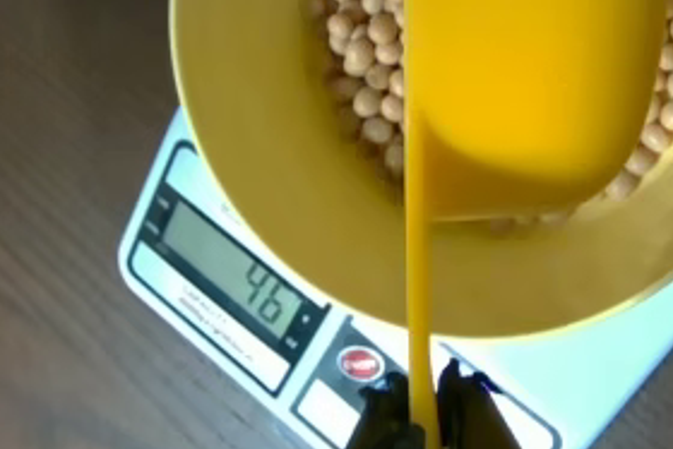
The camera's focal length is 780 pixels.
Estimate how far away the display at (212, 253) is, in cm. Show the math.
True span ~ 5.1 cm
Edges: (169, 218), (292, 319)
Apparent span = sqrt((292 - 169)**2 + (319 - 218)**2) = 159 px
Distance = focal length * true span / apparent span = 780 * 5.1 / 159 = 25.0 cm
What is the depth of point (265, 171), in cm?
16.8
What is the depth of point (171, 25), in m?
0.16
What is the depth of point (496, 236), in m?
0.18
